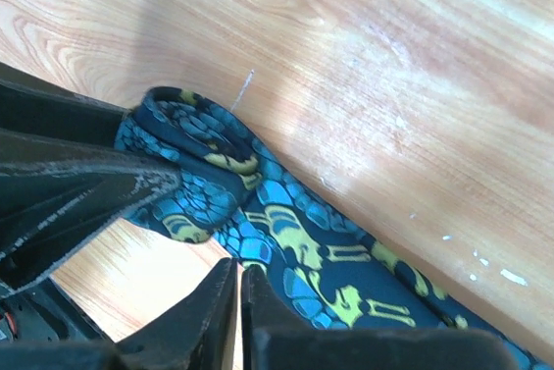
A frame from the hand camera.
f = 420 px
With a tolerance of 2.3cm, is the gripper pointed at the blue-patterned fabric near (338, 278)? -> no
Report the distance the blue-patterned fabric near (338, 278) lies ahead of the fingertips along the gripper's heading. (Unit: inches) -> about 0.4in
